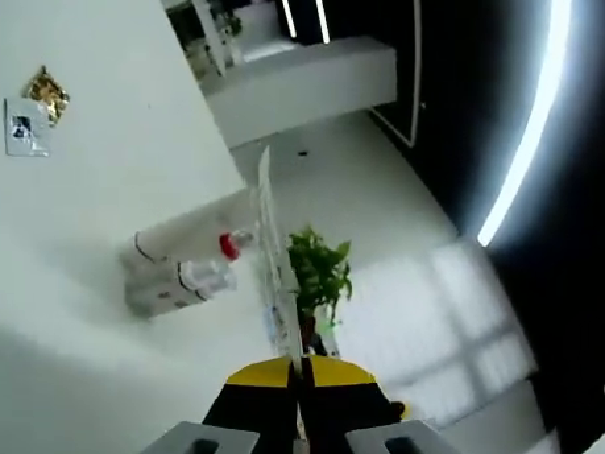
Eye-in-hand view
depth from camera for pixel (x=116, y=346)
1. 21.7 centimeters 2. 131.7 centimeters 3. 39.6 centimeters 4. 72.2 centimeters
1.
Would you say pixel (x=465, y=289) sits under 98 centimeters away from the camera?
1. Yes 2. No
2.
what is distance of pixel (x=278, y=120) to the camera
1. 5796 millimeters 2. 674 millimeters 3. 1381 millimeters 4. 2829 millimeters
4.
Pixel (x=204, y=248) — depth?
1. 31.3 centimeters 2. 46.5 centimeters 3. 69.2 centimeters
1.
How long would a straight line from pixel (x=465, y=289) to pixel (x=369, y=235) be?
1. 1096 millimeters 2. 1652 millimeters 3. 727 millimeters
1.
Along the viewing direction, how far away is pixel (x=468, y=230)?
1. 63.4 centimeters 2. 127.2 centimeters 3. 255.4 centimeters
3.
